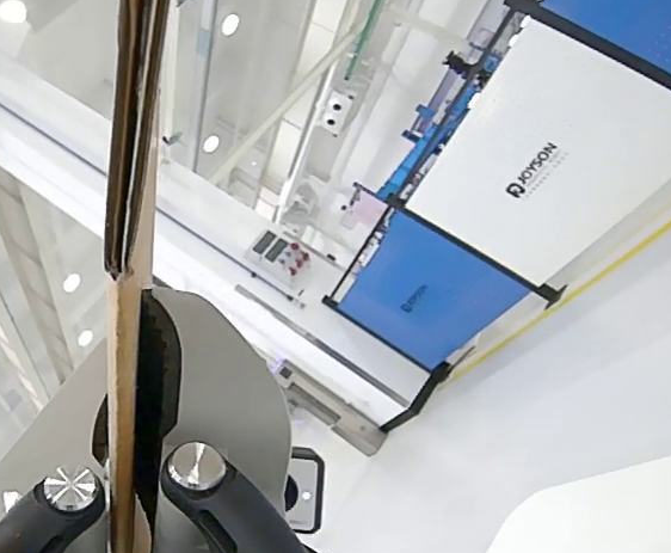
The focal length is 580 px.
Give me the depth of the point at x=233, y=252. In centimeters, please.
406
Would the point at x=277, y=153 be more than 1200 centimeters from the camera in this shot?
no
is the point at x=462, y=428 more distant from the lens than the point at x=553, y=375
yes
The point at x=161, y=407 and the point at x=610, y=361: which is further from the camera?
point at x=610, y=361
Camera-to-point at x=258, y=94 range, in centimeters?
624
